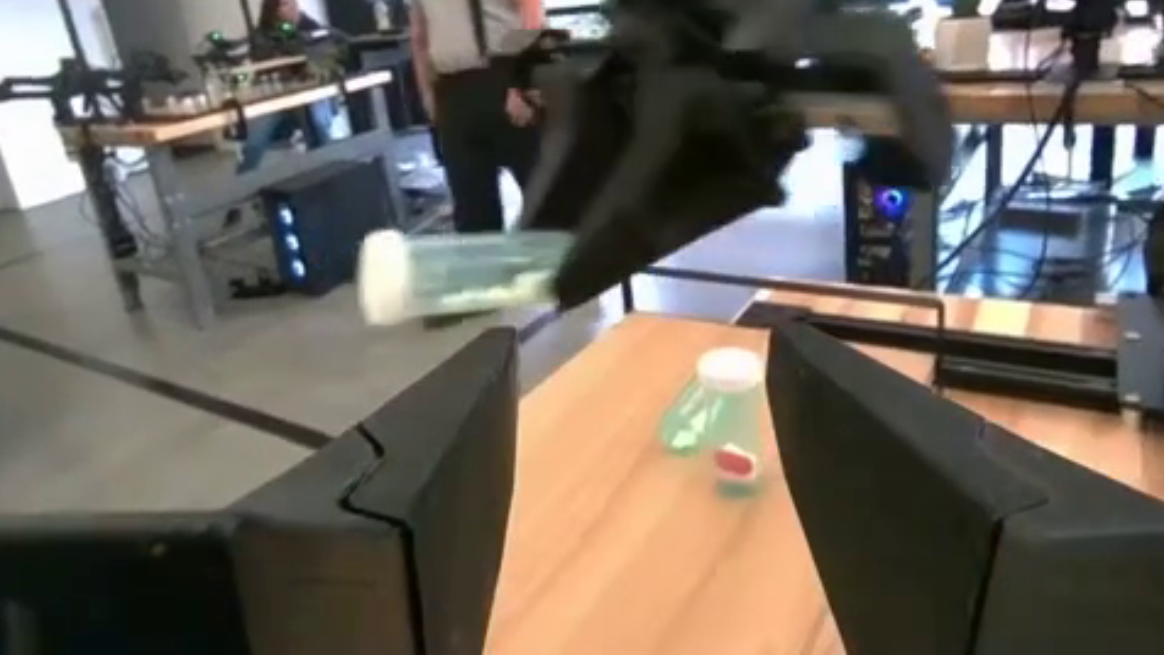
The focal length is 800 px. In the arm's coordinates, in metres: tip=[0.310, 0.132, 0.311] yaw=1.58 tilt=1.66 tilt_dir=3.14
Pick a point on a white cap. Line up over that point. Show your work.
White cap: pixel (732, 370)
Spot straight below the gripper: below the picture
Gap right in the picture ≈ 0.049 m
Gap up in the picture ≈ 0.209 m
Picture right, in the arm's axes = (cos(yaw), sin(yaw)) = (cos(1.58), sin(1.58)) = (-0.009, 1.000)
Picture up, in the arm's axes = (-sin(yaw), cos(yaw)) = (-1.000, -0.009)
Move = gap right * picture right + gap up * picture up = 0.049 * (-0.009, 1.000) + 0.209 * (-1.000, -0.009) = (-0.209, 0.047) m
New position = tip + move = (0.310, 0.132) + (-0.209, 0.047) = (0.101, 0.179) m
Length of the move = sqrt((-0.209)^2 + 0.047^2) = 0.214 m
Lined up to begin with (within 0.02 m)? 0.214 >= 0.02, so no
